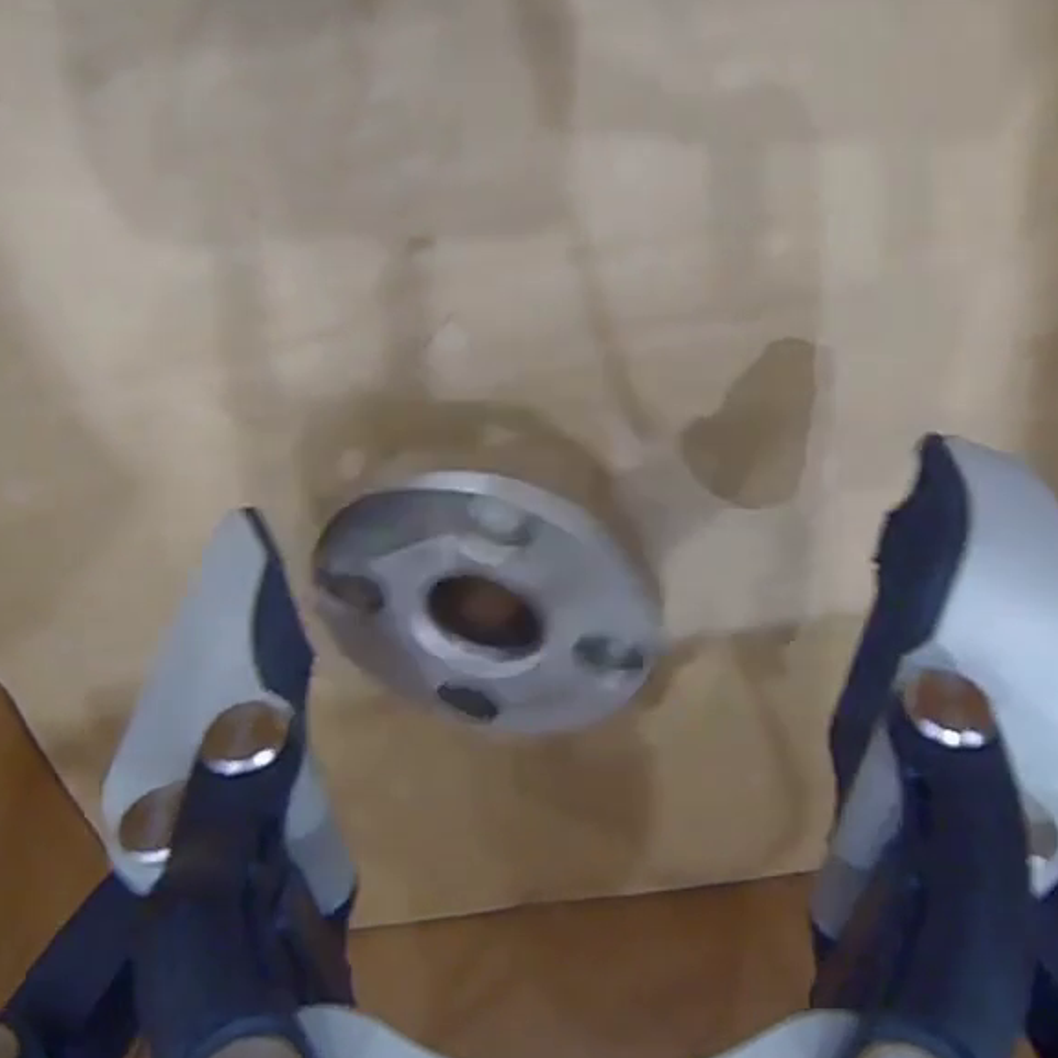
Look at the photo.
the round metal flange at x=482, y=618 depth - 15 cm
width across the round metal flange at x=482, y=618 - 6 cm
